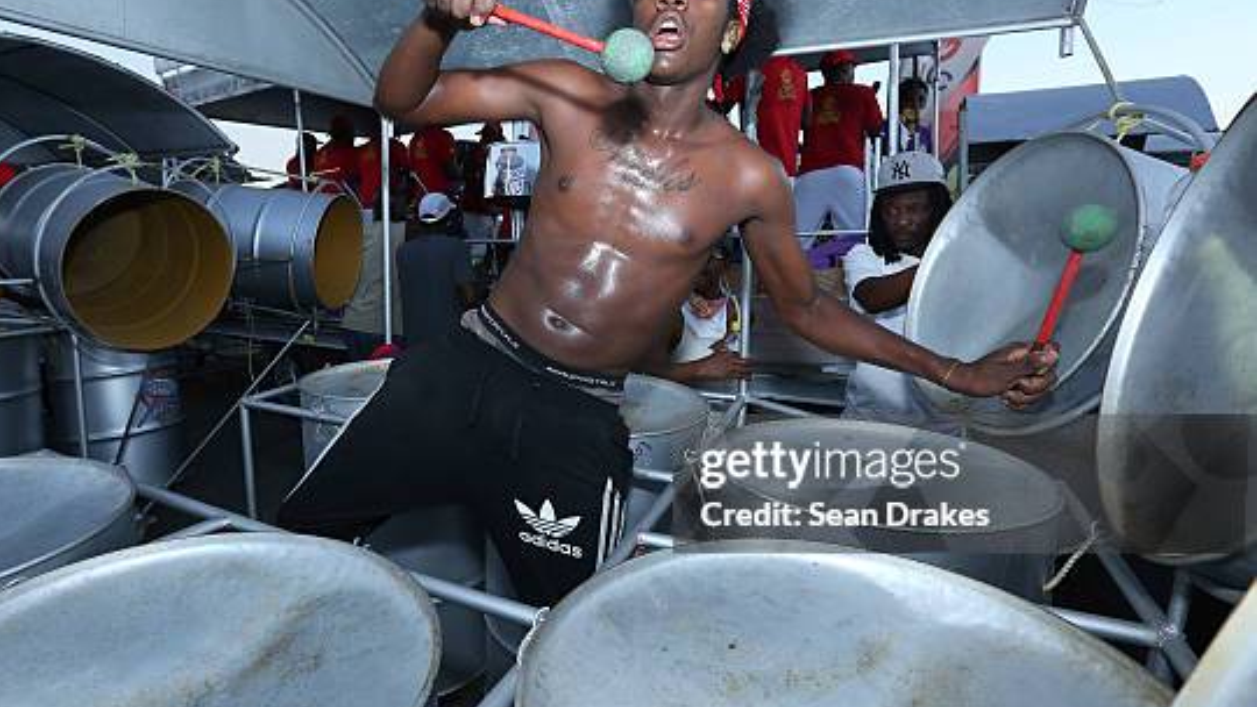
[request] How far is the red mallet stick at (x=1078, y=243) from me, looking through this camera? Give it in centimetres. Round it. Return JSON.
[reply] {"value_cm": 130}
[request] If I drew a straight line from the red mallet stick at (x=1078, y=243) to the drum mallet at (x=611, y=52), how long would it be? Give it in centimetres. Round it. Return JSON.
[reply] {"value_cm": 80}
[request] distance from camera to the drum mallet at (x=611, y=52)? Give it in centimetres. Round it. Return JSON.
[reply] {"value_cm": 110}
